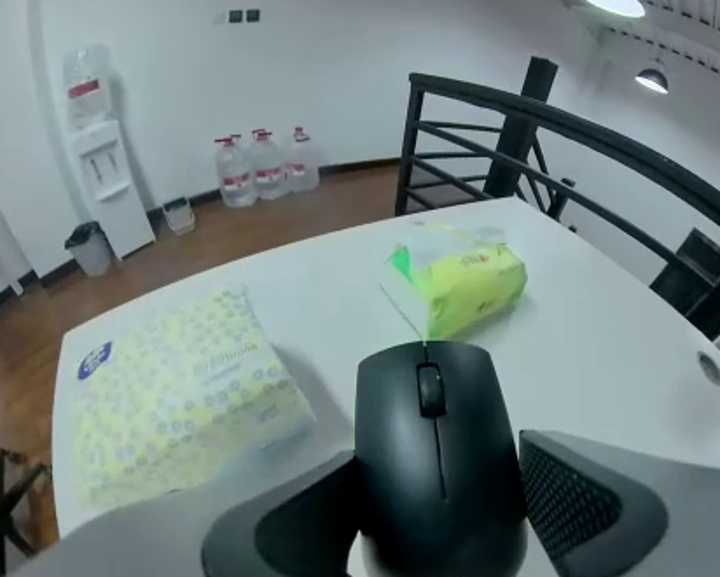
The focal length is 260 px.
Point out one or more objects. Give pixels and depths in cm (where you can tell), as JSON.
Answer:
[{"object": "pale yellow pack", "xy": [172, 392]}, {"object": "black computer mouse", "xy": [436, 464], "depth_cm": 7.9}]

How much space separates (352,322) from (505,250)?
18.2 centimetres

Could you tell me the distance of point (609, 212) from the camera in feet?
1.893

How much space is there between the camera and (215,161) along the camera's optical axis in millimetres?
1944

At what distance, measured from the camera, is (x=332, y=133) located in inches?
90.32

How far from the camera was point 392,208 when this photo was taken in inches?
84.33

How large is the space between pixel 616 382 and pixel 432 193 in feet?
5.076

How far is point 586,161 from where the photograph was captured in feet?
9.041

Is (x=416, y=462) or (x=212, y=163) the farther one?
(x=212, y=163)

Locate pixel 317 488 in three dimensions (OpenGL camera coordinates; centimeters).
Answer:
(-1.7, -6.3, -7.3)

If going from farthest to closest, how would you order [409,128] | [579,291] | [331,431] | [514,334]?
[409,128] → [579,291] → [514,334] → [331,431]

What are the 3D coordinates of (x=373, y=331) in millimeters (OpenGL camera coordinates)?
(12, -41, -253)

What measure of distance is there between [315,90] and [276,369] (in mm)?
2538

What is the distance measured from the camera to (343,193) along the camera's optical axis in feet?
7.592

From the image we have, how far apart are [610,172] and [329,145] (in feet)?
11.993

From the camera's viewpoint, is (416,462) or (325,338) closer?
(416,462)

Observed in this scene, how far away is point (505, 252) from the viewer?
255 millimetres

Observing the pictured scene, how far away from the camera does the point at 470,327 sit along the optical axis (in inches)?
10.03
